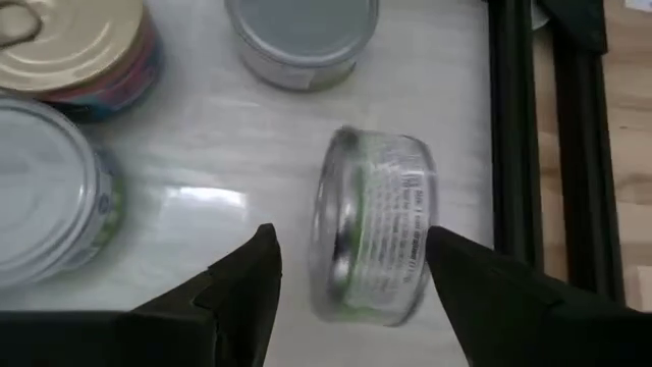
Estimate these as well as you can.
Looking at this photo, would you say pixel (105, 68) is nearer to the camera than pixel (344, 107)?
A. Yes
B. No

A. Yes

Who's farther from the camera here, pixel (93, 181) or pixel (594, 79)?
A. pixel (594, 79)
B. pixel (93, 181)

A. pixel (594, 79)

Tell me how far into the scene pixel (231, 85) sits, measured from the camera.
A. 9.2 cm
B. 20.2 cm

B. 20.2 cm

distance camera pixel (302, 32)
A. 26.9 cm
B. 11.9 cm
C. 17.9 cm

C. 17.9 cm

